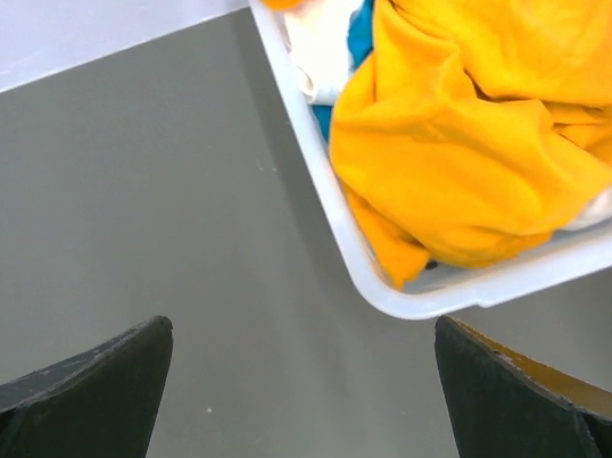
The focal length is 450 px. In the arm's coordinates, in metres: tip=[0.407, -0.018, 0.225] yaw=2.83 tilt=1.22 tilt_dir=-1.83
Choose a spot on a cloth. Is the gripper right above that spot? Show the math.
Cloth: pixel (496, 108)
Spot straight below the gripper: (337, 383)
Error right in the image ≈ 0.089 m
Error up in the image ≈ 0.115 m
Image right, in the arm's axes = (cos(yaw), sin(yaw)) = (cos(2.83), sin(2.83)) = (-0.952, 0.307)
Image up, in the arm's axes = (-sin(yaw), cos(yaw)) = (-0.307, -0.952)
Move = error right × image right + error up × image up = 0.089 × (-0.952, 0.307) + 0.115 × (-0.307, -0.952) = (-0.120, -0.082) m
Target = tip + move = (0.407, -0.018) + (-0.120, -0.082) = (0.287, -0.100) m
Length of the move = √((-0.120)² + (-0.082)²) = 0.145 m
Lined up (within 0.02 m)? 0.145 ≥ 0.02, so no
